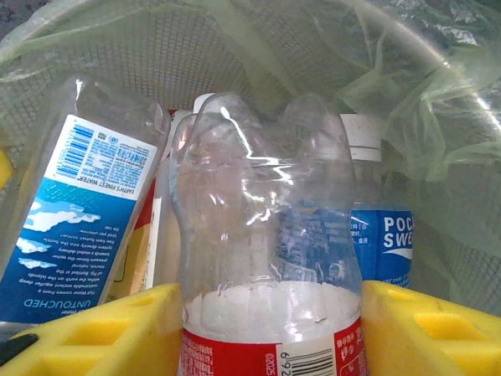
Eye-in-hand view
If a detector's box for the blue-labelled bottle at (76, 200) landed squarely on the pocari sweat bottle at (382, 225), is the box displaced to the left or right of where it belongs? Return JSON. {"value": "right"}
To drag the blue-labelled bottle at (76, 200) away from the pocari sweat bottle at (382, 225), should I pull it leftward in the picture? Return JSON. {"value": "yes"}
